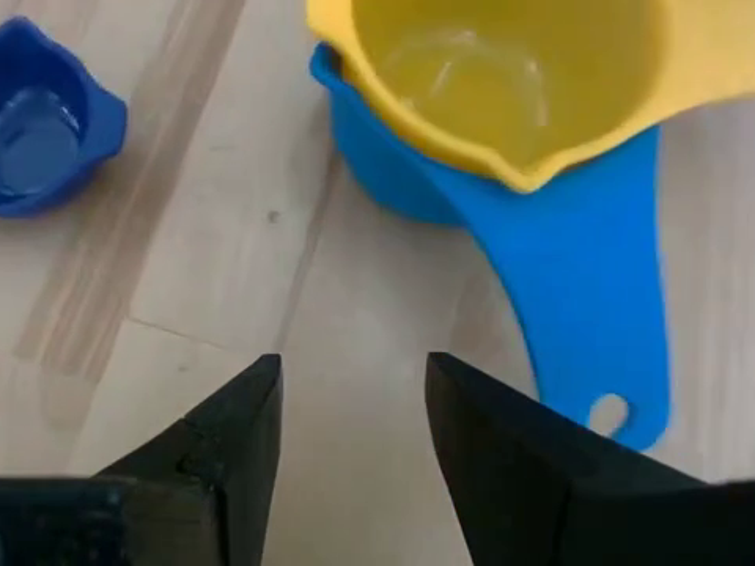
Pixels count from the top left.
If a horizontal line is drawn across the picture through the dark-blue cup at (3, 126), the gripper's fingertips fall below it.
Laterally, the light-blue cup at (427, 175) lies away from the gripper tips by 1.6 centimetres to the right.
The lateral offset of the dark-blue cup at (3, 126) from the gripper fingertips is 10.0 centimetres to the left.
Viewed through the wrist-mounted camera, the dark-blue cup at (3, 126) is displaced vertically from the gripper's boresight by 4.8 centimetres up.
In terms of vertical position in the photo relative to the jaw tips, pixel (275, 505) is further down.
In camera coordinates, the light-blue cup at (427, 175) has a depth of 10.9 centimetres.
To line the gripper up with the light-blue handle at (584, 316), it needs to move 4.9 centimetres to the right.
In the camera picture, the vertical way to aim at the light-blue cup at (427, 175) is up.
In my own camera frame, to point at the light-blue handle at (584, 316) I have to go up.
